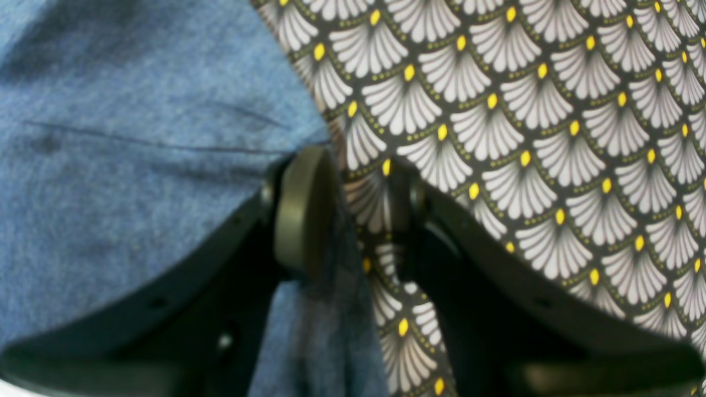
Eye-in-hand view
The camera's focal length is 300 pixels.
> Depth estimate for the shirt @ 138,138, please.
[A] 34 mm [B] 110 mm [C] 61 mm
B
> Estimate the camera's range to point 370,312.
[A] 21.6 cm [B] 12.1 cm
B
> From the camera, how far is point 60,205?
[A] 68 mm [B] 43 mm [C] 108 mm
C
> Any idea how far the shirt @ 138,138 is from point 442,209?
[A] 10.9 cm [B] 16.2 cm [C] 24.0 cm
A
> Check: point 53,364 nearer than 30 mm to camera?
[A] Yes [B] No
B
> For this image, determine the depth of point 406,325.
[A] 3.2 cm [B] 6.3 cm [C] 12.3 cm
C
